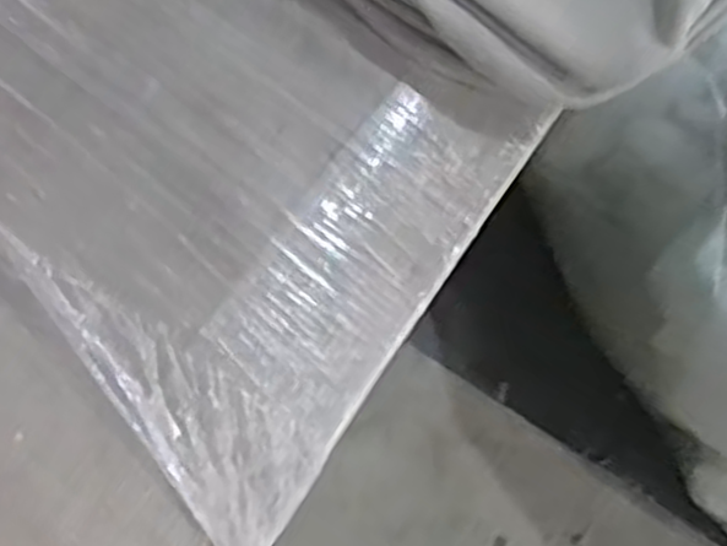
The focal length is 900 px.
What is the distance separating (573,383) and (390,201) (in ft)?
2.73

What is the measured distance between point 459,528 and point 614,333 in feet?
1.11

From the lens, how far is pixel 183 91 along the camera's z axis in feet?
1.91

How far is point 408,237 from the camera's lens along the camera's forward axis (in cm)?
61.9

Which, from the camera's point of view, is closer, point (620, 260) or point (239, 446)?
point (239, 446)

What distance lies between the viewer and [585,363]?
1.38 m

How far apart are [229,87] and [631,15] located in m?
0.26

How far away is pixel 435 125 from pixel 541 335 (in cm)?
78.4

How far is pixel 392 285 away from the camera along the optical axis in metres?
0.61

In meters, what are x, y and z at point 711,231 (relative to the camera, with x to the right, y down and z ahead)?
(0.375, -0.052, 1.157)

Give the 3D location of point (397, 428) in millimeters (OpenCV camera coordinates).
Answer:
(37, 217, 1346)

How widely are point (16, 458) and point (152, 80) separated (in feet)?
0.84

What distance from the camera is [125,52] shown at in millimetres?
577

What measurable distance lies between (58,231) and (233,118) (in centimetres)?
13.8

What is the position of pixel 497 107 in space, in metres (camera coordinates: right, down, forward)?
(0.083, -0.111, 0.635)

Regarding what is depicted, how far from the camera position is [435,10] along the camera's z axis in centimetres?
61.2

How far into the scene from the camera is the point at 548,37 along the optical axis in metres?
0.62

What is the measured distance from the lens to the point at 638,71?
0.63 m

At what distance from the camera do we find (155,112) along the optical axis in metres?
0.57

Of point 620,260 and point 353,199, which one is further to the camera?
point 620,260
